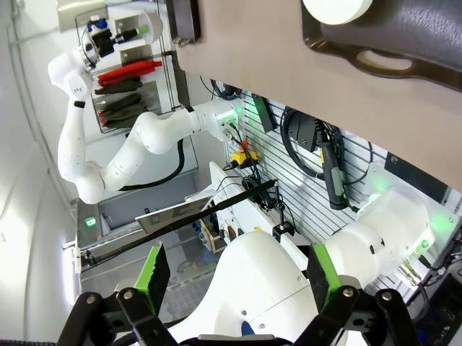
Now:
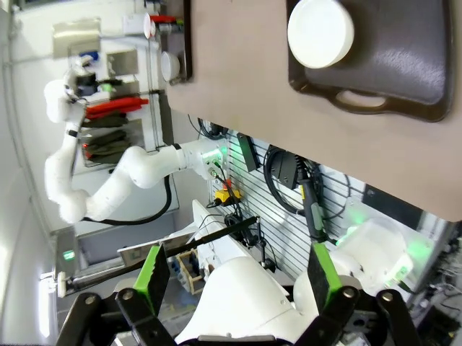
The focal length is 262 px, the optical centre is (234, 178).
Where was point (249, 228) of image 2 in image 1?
[267, 192]
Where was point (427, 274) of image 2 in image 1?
[448, 249]
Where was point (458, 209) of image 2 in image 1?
out of view
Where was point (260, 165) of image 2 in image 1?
[277, 126]
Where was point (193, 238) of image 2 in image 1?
[211, 202]
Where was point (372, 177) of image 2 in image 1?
[396, 146]
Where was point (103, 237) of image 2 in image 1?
[123, 201]
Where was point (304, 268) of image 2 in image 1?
[324, 233]
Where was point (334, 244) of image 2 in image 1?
[355, 211]
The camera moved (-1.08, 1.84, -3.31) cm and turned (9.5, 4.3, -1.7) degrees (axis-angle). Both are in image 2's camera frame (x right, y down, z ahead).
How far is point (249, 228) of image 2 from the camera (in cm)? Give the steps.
Match in image 1: (267, 192)
Lens distortion: small
Corrected for the turn = (267, 192) rotated by (-9.5, -4.3, 1.7) degrees = (247, 237)
Parallax in y = 237 - 228 = 9 px, too small to triangulate
Estimated depth: about 105.8 cm
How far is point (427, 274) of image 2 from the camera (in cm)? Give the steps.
Match in image 1: (448, 249)
Lens distortion: too large to triangulate
Estimated depth: about 42.7 cm
